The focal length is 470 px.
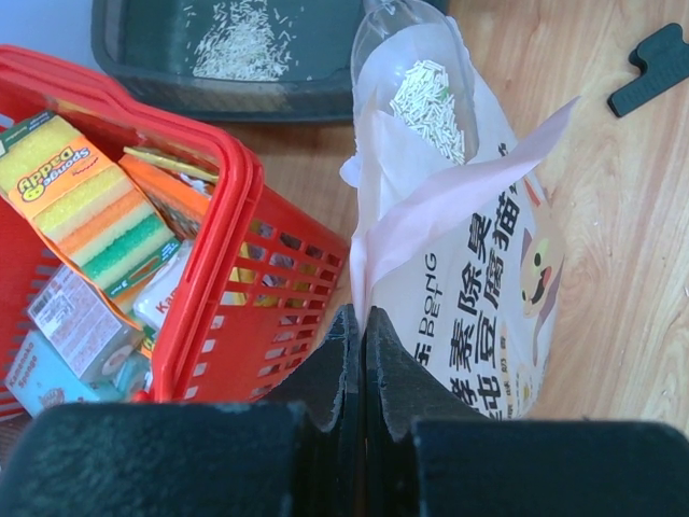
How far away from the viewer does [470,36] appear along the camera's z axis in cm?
43.5

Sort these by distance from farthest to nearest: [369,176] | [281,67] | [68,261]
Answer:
[281,67]
[68,261]
[369,176]

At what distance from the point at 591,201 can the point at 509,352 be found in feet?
0.65

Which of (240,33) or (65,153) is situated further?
(240,33)

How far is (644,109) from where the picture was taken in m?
0.37

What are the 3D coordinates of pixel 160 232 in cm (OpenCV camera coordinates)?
(-14.8, -2.1, 38.5)

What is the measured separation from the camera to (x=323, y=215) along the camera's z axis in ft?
1.57

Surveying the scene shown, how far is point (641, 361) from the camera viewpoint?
0.36 meters

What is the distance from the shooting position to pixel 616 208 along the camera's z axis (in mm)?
373

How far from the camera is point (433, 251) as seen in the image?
19.2cm

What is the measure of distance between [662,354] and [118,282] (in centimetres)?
43.2

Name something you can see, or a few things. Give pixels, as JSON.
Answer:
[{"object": "clear scoop", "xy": [418, 65]}]

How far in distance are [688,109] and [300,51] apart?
36.8 cm

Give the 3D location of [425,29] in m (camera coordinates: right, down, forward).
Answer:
(0.039, -0.110, 0.223)

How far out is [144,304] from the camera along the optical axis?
0.34 meters

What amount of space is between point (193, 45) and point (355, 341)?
0.55 m

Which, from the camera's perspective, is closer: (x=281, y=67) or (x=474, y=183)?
(x=474, y=183)

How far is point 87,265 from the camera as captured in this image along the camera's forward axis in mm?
363
